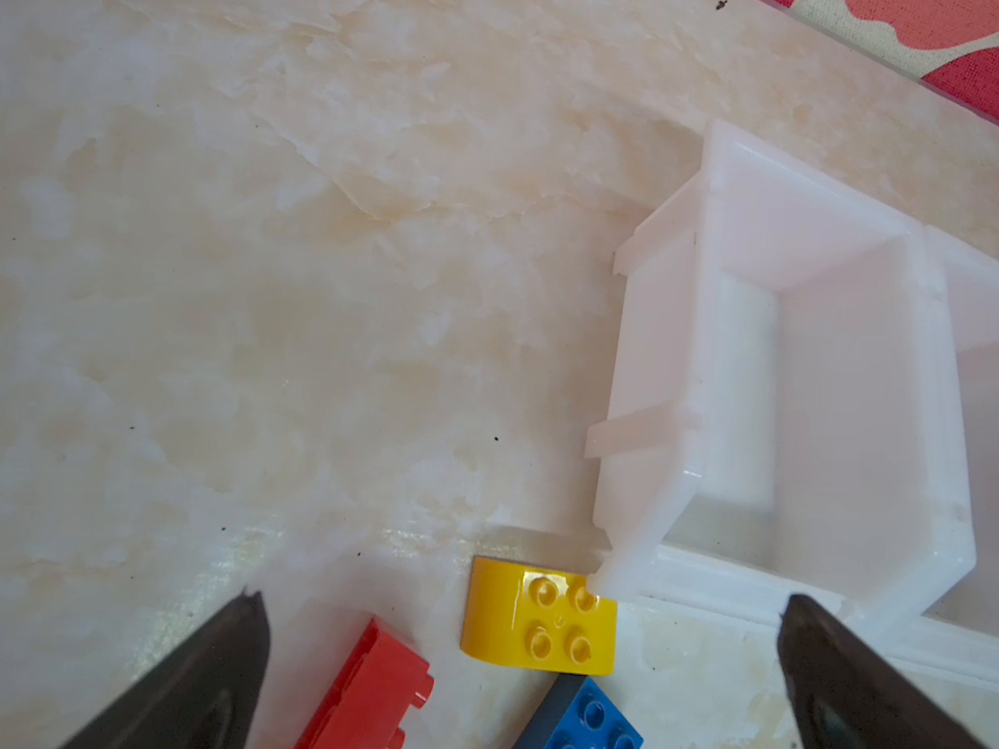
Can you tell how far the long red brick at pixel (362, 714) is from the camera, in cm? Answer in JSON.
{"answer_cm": 16.3}
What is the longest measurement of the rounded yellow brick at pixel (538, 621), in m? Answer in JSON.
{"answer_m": 0.060}
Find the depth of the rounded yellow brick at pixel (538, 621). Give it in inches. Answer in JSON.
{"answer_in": 7.8}
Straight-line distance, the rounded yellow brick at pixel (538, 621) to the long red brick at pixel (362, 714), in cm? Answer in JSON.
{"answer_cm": 6.6}
